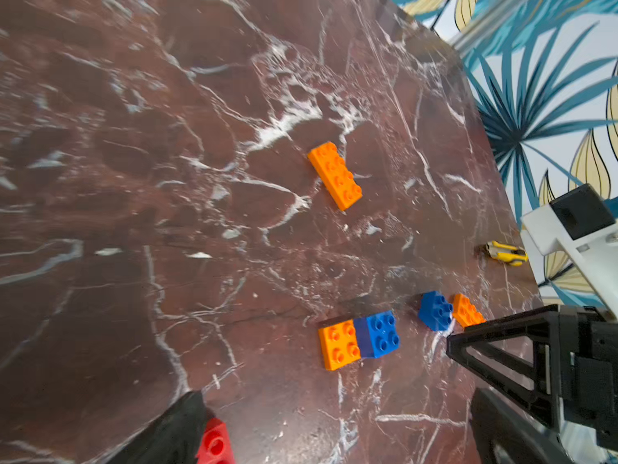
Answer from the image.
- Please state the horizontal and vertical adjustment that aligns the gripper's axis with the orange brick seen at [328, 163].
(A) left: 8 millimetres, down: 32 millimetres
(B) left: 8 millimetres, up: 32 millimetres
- (B) left: 8 millimetres, up: 32 millimetres
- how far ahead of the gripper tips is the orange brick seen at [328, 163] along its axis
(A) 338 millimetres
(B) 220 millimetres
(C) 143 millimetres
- (B) 220 millimetres
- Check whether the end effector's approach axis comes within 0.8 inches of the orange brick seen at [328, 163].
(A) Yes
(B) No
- (B) No
